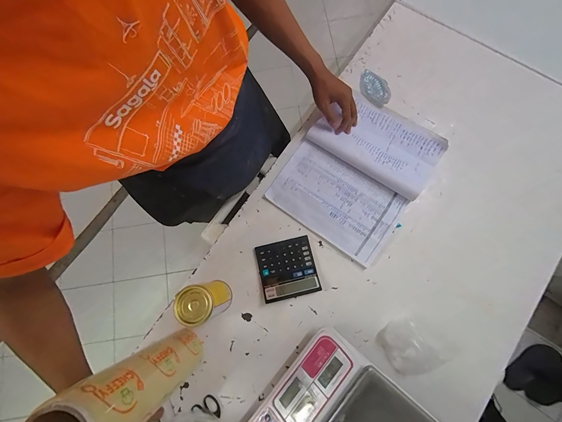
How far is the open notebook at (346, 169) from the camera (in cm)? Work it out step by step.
Edge pixels: (398, 113), (314, 233)
Actual span: about 35.0 cm
Span in the image = sqrt((398 - 314)^2 + (233 - 113)^2) = 146 px
Focal length: about 260 px
Depth = focal length * actual span / span in the image = 260 * 35.0 / 146 = 62.3 cm
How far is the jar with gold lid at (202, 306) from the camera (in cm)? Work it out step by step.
Edge pixels: (174, 316), (228, 284)
Actual span: about 12.7 cm
Span in the image = sqrt((228 - 174)^2 + (316 - 284)^2) = 63 px
Depth = focal length * actual span / span in the image = 260 * 12.7 / 63 = 52.4 cm
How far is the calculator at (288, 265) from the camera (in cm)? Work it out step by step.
Edge pixels: (259, 275), (314, 262)
Actual span: about 13.0 cm
Span in the image = sqrt((314 - 259)^2 + (275 - 262)^2) = 57 px
Depth = focal length * actual span / span in the image = 260 * 13.0 / 57 = 59.3 cm
